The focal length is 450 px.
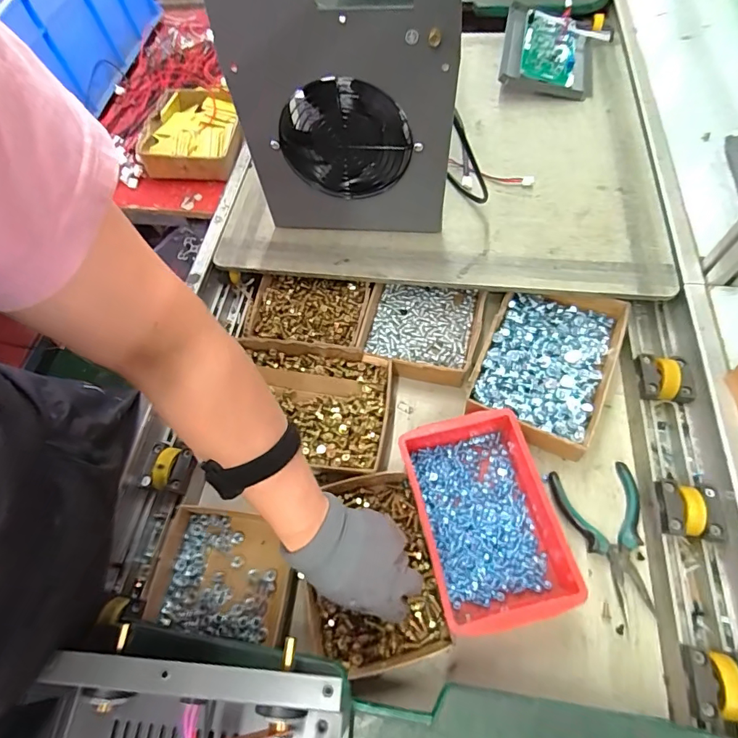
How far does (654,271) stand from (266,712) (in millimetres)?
604

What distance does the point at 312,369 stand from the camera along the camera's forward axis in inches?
23.16

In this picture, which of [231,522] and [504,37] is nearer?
[231,522]

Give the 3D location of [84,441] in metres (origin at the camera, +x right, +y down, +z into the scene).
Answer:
(-0.237, 0.059, 0.374)

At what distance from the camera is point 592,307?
0.593 m

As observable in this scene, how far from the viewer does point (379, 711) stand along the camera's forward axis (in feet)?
1.223

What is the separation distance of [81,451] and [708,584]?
58.7cm

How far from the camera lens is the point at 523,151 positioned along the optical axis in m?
0.663

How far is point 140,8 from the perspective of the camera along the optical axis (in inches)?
33.58

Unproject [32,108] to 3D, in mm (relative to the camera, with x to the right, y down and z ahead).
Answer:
(-131, -102, 170)

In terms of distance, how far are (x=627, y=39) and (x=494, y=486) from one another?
0.810 m

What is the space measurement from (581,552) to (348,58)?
55.4cm

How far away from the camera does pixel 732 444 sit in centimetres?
45.8

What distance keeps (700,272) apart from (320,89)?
1.620 feet

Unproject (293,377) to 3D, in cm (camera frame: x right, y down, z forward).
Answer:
(-9.6, 1.0, 57.4)

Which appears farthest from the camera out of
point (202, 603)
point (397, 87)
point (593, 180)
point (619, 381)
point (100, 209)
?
point (593, 180)

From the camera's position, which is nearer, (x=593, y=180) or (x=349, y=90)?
(x=349, y=90)

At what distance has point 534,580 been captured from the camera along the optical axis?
47.5 centimetres

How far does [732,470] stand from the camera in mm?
451

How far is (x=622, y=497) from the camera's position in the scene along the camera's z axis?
0.506 meters

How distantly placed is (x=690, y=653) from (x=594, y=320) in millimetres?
367

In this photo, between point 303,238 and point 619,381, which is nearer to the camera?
point 619,381

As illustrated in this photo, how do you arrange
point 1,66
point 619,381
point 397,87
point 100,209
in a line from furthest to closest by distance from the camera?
1. point 619,381
2. point 397,87
3. point 100,209
4. point 1,66
